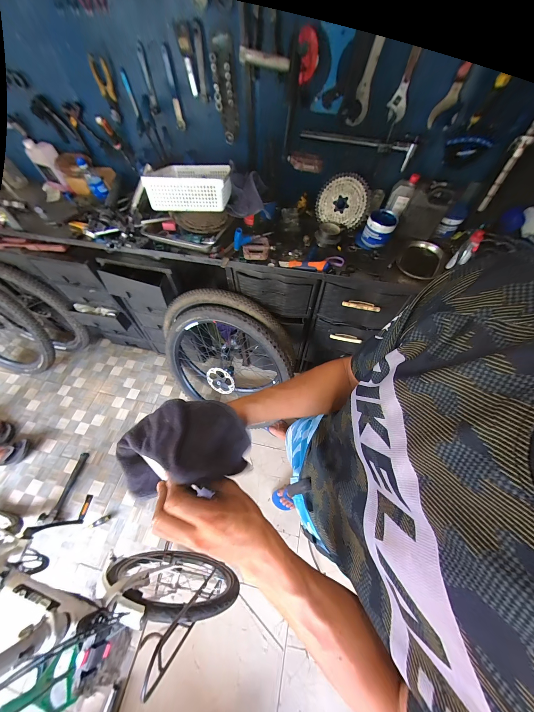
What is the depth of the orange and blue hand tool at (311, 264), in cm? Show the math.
Edges: (279, 266), (344, 261)
True size across the view ≈ 23.4 cm
Size in pixels = √((344 - 279)² + (266 - 261)²) = 65 px
Focal length ≈ 230 px
Depth = focal length × true size / size in pixels = 230 × 23.4 / 65 = 82.8 cm
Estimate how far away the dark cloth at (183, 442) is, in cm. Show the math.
Edges: (116, 448), (249, 448)
True size across the view ≈ 17.5 cm
Size in pixels = 249 - 116 = 133 px
Depth = focal length × true size / size in pixels = 230 × 17.5 / 133 = 30.3 cm
